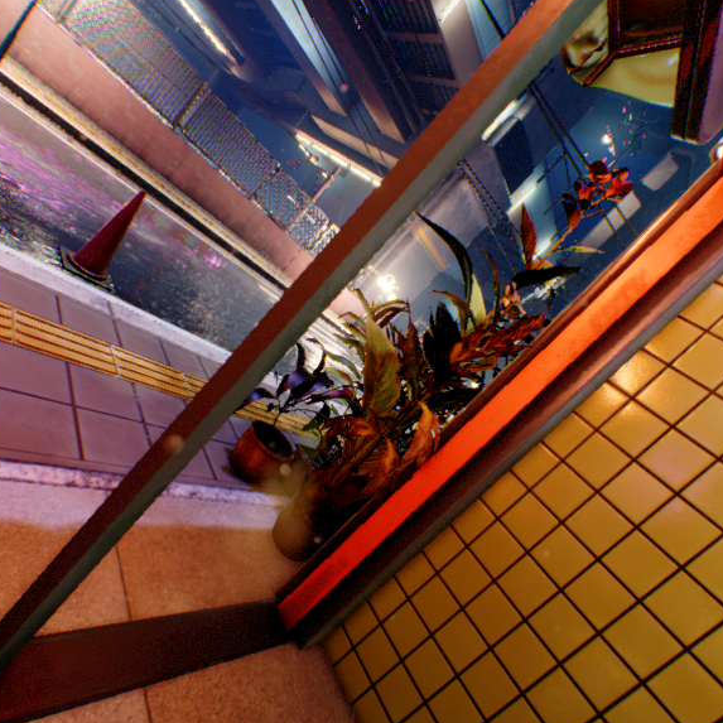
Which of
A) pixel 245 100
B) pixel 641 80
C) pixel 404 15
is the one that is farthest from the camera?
pixel 245 100

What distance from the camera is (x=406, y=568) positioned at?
1.71m

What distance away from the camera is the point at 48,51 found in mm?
7470

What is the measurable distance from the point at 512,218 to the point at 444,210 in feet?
20.1

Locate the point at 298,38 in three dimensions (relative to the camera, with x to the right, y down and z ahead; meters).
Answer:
(-3.03, -15.25, 19.36)

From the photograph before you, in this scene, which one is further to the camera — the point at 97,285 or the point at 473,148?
the point at 473,148

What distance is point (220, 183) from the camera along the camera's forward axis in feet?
34.6

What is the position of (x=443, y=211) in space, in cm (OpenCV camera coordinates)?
(352, -651, 1794)

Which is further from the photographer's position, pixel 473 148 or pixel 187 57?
pixel 187 57

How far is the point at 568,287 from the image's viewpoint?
29.0 meters

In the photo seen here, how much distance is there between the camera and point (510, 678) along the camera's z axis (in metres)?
1.41

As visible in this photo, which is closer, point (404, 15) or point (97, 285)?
point (97, 285)

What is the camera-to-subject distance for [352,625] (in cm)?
174

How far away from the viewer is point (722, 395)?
141cm

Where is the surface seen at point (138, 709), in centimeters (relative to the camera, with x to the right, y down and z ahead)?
(-62, 97, 107)

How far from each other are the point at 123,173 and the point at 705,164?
36.1 m

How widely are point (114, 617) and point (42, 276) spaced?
7.04 feet

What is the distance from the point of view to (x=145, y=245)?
5.26 metres

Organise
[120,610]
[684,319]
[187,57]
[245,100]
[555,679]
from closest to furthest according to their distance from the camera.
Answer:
[120,610] → [555,679] → [684,319] → [245,100] → [187,57]

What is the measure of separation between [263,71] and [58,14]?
85.8 feet

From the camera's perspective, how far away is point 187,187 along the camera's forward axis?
10167 millimetres

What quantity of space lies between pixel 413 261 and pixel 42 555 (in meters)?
18.7

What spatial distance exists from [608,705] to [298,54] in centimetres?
2589
